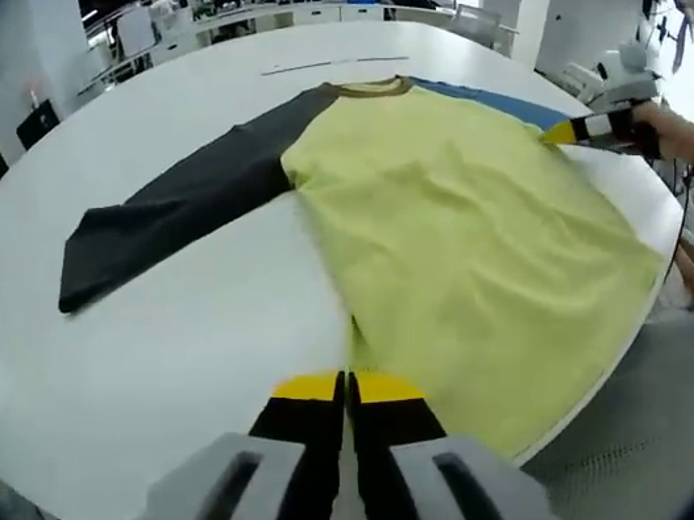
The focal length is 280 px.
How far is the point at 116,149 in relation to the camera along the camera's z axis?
1.035ft

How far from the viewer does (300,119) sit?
0.28 meters

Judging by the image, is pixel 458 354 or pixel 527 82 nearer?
pixel 458 354

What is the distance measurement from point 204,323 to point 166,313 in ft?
0.11

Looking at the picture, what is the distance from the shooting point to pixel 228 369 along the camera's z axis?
0.469 ft

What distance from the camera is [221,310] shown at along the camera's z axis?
0.17 m

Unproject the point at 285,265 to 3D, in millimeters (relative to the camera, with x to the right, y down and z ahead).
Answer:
(-42, 4, 185)

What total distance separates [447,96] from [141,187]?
40.7cm

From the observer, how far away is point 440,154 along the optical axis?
0.775 ft

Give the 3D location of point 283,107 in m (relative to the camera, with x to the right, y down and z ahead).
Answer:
(-0.078, -0.189, 0.302)

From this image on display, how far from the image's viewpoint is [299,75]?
38.8 centimetres

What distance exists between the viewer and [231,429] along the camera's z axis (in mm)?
122

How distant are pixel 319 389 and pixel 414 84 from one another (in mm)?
402

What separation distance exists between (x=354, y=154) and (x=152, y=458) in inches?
11.06

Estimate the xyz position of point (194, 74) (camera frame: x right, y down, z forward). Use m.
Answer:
(-0.358, -0.436, 0.473)

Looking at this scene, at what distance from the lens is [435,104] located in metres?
0.30

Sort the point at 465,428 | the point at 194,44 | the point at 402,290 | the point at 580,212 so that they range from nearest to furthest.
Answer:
the point at 465,428
the point at 402,290
the point at 580,212
the point at 194,44

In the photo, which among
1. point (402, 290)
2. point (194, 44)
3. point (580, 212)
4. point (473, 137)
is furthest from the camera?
point (194, 44)

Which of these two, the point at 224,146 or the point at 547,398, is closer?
the point at 547,398

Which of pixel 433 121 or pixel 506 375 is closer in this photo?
pixel 506 375

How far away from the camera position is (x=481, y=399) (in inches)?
4.98

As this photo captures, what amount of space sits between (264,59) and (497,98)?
0.47 meters

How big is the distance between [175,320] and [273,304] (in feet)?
0.23
